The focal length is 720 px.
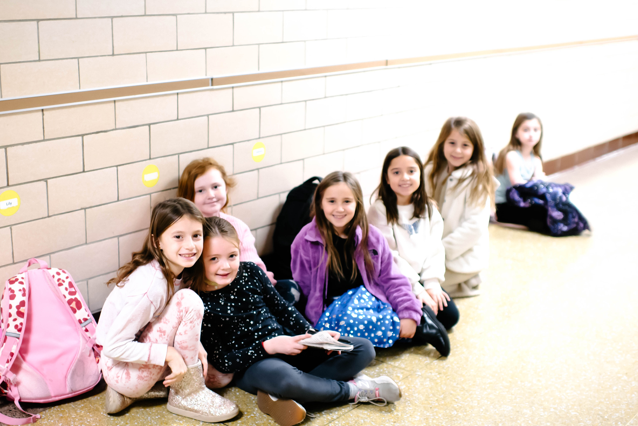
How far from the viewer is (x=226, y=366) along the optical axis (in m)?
2.76

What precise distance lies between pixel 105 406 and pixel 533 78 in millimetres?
4506

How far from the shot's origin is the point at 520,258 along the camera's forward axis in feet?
14.6

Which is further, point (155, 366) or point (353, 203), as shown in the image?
point (353, 203)

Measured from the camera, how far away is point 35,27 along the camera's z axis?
8.68ft

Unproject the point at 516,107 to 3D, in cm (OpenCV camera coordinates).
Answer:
(155, -83, 575)

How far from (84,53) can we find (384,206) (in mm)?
1526

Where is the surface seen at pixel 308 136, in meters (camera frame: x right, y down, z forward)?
(-0.06, -0.42, 3.96)

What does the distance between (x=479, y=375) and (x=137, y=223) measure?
161 centimetres

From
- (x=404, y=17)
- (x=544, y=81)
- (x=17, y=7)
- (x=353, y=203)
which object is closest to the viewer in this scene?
(x=17, y=7)

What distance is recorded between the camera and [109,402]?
8.46 ft

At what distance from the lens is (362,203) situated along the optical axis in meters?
3.07

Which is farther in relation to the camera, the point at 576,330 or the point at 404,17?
the point at 404,17

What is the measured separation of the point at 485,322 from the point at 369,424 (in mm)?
1149

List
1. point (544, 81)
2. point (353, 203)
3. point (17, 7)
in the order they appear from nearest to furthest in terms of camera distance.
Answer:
1. point (17, 7)
2. point (353, 203)
3. point (544, 81)

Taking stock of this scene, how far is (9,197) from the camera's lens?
269 cm

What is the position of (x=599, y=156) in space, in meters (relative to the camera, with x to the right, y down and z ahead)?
(2.81, -0.57, 7.36)

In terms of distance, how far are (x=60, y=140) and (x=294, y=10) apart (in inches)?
57.7

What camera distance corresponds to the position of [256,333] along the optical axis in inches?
109

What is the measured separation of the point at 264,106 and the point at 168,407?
1645mm

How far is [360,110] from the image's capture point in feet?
14.0

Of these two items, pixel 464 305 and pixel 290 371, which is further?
pixel 464 305

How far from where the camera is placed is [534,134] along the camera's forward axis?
5.00m
